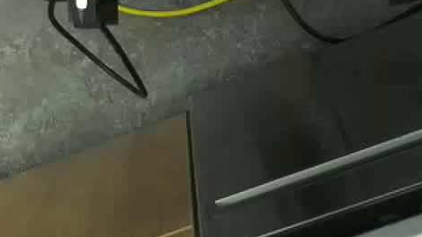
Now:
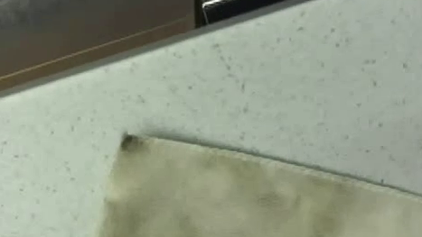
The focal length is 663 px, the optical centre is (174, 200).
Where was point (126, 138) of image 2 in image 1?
out of view
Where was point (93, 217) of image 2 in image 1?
out of view
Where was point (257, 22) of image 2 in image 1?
out of view
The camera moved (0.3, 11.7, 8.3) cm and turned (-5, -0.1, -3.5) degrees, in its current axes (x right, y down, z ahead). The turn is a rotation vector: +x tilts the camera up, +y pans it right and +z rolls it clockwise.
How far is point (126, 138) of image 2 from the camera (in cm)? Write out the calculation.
Match in image 1: out of view, so can't triangulate
Estimated depth ≈ 36.1 cm
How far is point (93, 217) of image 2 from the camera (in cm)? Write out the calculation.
Match in image 1: out of view, so can't triangulate
Estimated depth ≈ 38.5 cm
